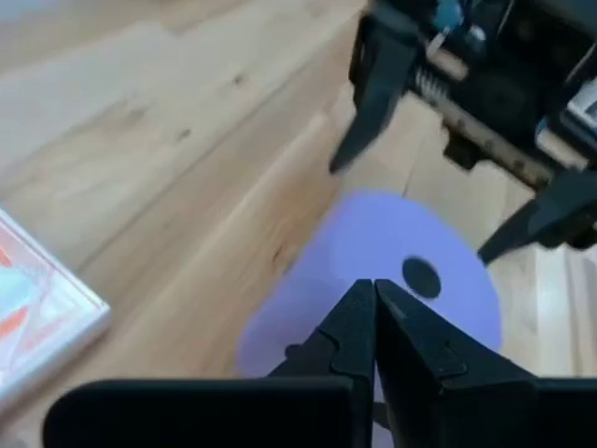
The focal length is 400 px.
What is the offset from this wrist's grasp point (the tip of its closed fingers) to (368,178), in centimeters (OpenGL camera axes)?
(3.0, 5.3, -18.5)

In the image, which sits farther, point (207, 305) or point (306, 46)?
point (306, 46)

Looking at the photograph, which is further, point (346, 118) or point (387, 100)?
point (346, 118)

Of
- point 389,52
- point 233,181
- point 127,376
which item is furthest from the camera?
point 233,181

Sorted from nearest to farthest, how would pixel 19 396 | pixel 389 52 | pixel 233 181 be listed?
pixel 19 396, pixel 389 52, pixel 233 181

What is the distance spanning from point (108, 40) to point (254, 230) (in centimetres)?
15.5

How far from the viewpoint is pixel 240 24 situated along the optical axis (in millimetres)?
340

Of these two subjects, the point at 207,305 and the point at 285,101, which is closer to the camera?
the point at 207,305

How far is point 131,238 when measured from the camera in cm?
19.4

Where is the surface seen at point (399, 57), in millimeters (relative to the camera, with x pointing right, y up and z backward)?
(54, 88, -210)

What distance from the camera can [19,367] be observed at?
133 mm

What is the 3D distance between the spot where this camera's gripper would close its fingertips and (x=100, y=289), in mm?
124

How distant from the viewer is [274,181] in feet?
0.83

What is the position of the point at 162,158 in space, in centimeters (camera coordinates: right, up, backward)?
(-7.3, 3.5, -22.8)

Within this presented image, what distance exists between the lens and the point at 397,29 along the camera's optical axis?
0.21 meters

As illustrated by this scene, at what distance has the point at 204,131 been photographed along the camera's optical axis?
0.826 feet

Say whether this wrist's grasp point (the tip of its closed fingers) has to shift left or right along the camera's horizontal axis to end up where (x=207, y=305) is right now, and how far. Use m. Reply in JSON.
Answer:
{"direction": "left", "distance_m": 0.063}

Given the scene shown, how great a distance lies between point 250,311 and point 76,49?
0.19 m

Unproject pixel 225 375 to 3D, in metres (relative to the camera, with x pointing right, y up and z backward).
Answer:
(-0.030, -0.064, -0.174)

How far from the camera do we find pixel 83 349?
156 mm

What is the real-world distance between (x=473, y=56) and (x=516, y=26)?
1.15 inches

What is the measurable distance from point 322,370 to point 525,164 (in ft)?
0.66

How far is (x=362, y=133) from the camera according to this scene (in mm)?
207

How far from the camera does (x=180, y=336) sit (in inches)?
6.95

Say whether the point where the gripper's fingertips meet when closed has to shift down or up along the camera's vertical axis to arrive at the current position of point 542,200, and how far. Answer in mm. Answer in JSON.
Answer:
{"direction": "up", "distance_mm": 31}

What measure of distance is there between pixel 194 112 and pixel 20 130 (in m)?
0.09

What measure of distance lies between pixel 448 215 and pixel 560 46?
0.15 metres
